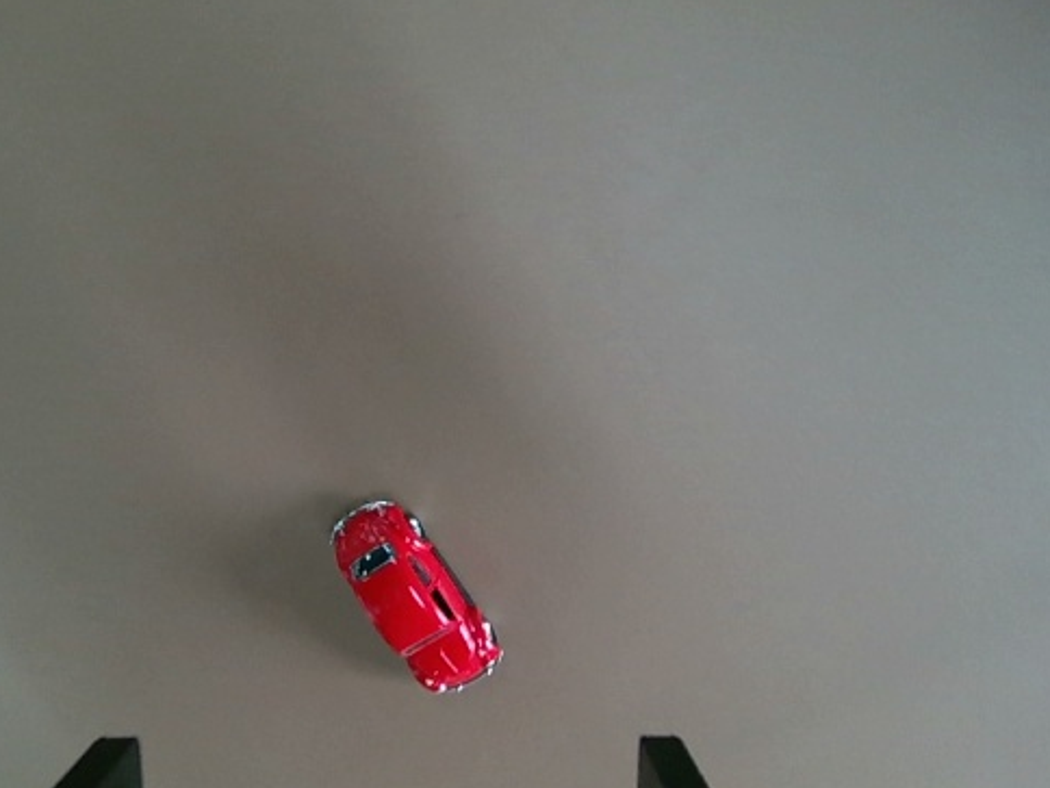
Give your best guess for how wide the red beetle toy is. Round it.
around 2 in

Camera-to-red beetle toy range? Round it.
around 17 in

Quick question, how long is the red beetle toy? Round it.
around 4 in

